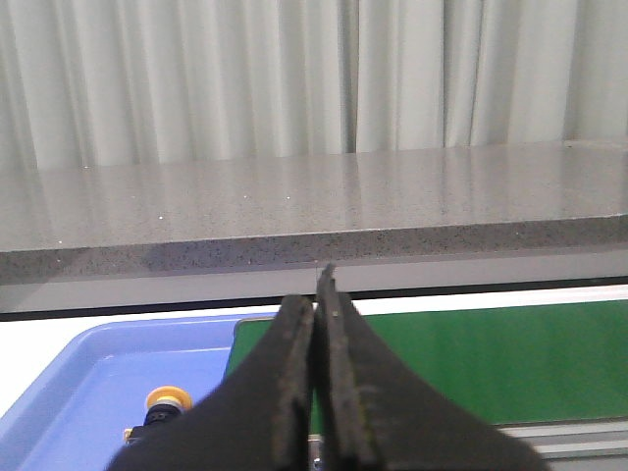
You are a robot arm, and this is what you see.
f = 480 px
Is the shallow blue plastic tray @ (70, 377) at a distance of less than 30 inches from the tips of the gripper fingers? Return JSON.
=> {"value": true}
